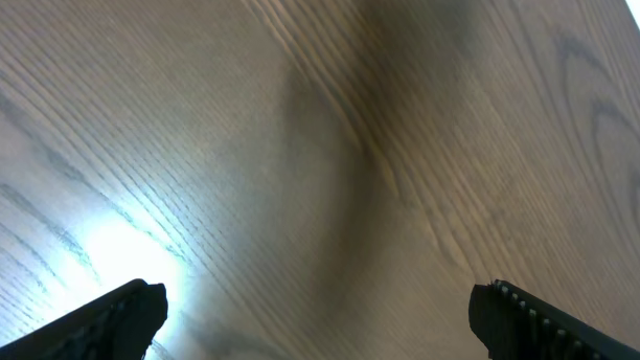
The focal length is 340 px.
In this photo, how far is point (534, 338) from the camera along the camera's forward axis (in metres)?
0.073

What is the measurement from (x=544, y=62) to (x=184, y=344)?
460mm

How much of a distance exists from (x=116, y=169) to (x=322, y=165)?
0.173 m

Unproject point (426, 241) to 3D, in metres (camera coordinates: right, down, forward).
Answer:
(0.110, 0.063, 0.350)

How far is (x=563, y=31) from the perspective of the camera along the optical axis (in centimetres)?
36.5

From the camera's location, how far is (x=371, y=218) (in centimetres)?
33.3

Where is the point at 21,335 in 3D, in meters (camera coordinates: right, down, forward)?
(-0.240, 0.125, 0.270)

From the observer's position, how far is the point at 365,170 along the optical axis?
12.85 inches

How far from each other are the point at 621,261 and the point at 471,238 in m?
0.228

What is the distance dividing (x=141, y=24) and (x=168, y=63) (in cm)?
3.5

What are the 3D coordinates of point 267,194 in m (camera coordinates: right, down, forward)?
(-0.047, 0.013, 0.306)

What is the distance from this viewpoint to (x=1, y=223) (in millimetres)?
259

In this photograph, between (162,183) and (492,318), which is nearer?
(492,318)

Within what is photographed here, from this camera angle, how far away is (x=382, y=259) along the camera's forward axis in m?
0.340

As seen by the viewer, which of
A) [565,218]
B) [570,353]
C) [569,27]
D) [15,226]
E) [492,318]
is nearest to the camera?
[570,353]

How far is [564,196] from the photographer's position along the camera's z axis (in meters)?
0.389

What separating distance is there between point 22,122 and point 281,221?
21.5 centimetres

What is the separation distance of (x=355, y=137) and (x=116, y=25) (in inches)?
8.52

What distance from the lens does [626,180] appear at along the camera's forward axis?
0.409 meters

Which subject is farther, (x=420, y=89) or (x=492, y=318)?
(x=420, y=89)

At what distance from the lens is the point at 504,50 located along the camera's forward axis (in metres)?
0.350

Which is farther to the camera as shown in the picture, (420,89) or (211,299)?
(420,89)

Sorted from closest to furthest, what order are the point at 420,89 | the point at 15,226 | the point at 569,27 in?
the point at 15,226 → the point at 420,89 → the point at 569,27
